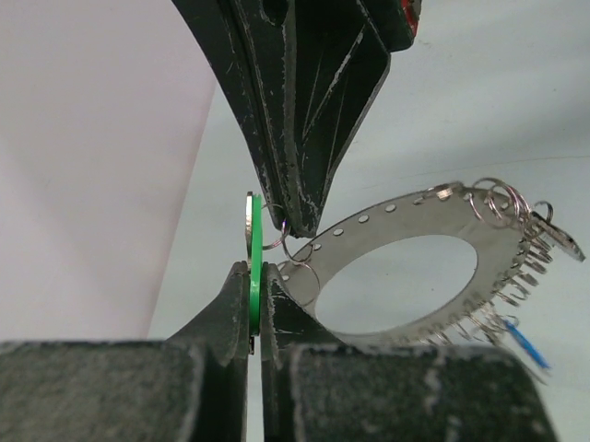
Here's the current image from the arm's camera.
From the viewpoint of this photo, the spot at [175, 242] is 689 mm away.
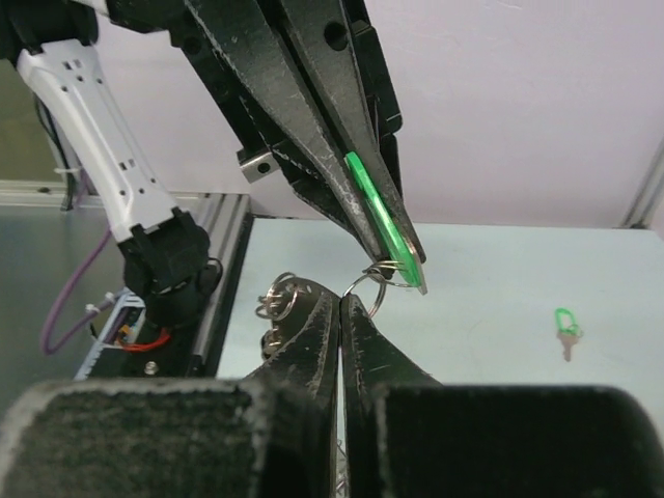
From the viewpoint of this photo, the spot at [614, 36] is 643 mm away.
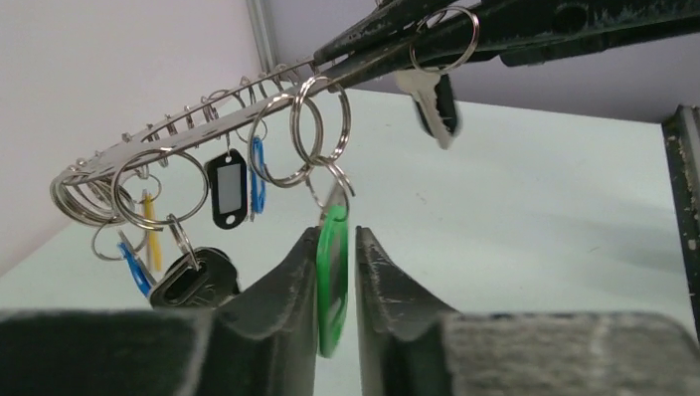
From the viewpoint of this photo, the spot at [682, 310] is 394 mm away.
